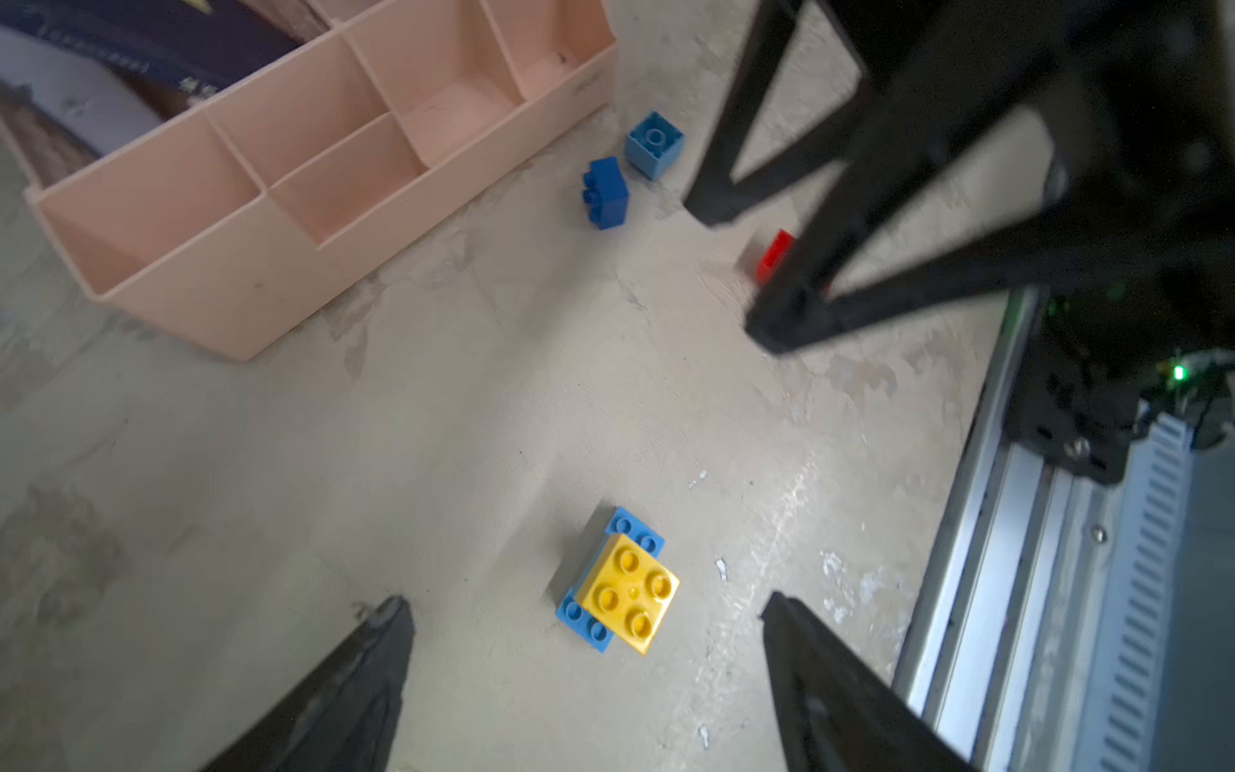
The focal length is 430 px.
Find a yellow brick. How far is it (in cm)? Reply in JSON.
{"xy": [628, 590], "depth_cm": 17.5}
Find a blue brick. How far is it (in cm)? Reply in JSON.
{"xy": [653, 143], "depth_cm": 31.3}
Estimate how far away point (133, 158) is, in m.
0.20
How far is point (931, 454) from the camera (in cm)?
28.5
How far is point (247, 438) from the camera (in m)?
0.26
